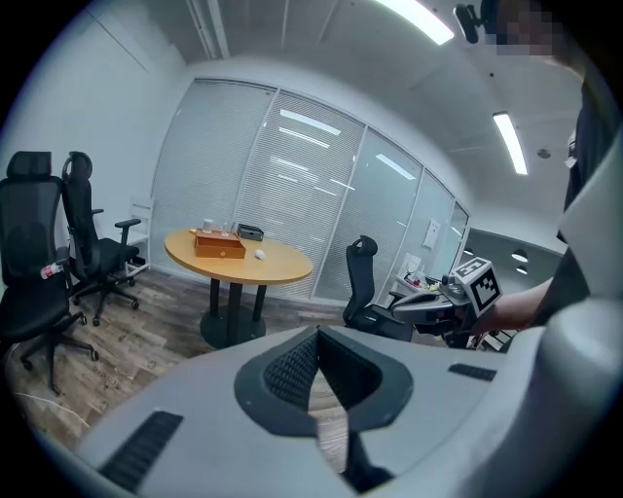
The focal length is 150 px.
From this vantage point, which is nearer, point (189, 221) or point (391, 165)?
point (189, 221)

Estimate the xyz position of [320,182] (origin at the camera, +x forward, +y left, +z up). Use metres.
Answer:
(1.512, -0.081, 0.741)

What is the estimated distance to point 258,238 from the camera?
1.197 metres

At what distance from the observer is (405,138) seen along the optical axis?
5.177 feet

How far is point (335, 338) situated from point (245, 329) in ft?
4.482

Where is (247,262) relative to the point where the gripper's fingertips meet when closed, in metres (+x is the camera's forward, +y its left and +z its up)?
(0.596, 0.340, -0.007)

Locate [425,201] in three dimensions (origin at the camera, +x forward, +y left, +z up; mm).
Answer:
(1905, -1756, 759)

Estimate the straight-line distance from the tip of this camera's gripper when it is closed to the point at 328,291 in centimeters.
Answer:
187.4

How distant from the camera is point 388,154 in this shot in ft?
5.202

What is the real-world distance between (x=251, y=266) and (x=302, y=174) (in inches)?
46.56

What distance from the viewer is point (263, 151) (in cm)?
129.6

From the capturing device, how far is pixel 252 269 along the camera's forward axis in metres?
0.642

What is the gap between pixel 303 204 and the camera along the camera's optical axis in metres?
1.539

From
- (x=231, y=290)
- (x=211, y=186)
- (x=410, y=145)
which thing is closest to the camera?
(x=231, y=290)

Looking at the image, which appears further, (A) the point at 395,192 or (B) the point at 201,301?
(A) the point at 395,192

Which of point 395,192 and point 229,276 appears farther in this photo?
point 395,192

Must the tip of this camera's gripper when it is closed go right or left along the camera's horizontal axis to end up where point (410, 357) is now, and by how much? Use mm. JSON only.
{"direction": "right", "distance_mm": 38}

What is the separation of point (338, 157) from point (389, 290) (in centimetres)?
207.1

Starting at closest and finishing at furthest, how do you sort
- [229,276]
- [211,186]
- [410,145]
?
[229,276]
[211,186]
[410,145]

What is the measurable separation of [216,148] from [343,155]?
136.9 cm

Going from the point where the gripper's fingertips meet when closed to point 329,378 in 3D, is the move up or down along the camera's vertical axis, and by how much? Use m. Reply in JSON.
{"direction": "down", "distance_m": 0.035}

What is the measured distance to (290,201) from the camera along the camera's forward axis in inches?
59.15

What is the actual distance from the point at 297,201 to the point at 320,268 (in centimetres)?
83.6

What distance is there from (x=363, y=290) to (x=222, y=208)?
1.604 metres

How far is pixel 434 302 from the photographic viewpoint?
20.9cm

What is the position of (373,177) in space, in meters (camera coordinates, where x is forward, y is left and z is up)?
(1.621, -0.736, 0.895)

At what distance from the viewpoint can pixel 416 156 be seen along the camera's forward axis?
1655 mm
